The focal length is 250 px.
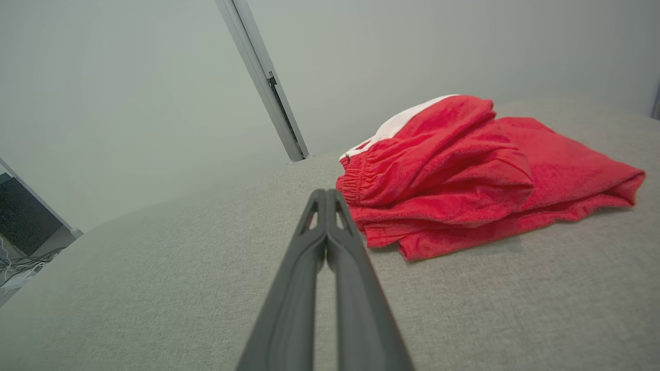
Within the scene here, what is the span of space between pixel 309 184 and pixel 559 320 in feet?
0.980

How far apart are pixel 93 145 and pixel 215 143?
425 mm

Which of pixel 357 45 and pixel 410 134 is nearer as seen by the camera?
pixel 410 134

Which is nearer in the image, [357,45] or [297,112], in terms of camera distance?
[357,45]

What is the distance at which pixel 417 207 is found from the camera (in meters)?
0.204

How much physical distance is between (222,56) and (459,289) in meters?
0.717

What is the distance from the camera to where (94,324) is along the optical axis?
0.891 feet

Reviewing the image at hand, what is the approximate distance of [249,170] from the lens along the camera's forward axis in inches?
32.35

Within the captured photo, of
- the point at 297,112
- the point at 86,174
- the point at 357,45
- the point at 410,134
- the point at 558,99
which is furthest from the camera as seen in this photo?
the point at 86,174

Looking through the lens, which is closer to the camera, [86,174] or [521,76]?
[521,76]

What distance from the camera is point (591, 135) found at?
28.1 cm

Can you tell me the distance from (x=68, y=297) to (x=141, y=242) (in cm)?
11.0

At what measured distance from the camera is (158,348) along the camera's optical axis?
0.225m

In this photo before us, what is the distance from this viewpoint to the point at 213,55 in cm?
64.5

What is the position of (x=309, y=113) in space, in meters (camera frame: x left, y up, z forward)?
(0.056, 0.201, 0.722)

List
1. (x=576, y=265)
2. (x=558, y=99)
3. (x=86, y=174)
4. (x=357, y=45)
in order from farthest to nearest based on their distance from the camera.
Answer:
1. (x=86, y=174)
2. (x=357, y=45)
3. (x=558, y=99)
4. (x=576, y=265)

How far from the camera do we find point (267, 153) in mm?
790

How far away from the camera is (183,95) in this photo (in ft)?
2.303

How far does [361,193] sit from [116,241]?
467 mm

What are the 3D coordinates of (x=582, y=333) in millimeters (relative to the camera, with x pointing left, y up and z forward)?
(-152, -89, 143)

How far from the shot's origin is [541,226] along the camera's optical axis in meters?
0.201

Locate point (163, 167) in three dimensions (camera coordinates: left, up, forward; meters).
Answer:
(0.551, 0.055, 0.838)

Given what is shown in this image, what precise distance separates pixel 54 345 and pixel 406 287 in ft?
1.269
